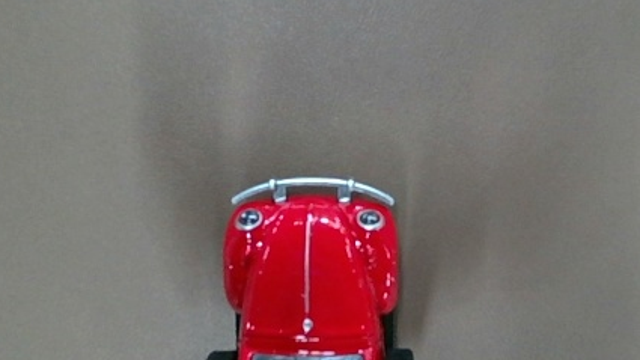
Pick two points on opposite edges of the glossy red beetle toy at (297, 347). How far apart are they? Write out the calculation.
Physical span ≈ 3.4 cm
Endpoints: (238, 347), (383, 347)
Apparent span = 383 - 238 = 145 px
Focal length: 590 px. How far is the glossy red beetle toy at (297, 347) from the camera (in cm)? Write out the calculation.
Distance = focal length · physical span / apparent span = 590 · 3.4 / 145 = 13.8 cm
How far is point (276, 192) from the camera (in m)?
0.152
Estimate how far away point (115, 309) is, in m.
0.164
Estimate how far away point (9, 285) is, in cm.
16.3
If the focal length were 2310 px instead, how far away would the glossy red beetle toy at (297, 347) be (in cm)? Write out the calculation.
Distance = focal length · physical span / apparent span = 2310 · 3.4 / 145 = 54.2 cm
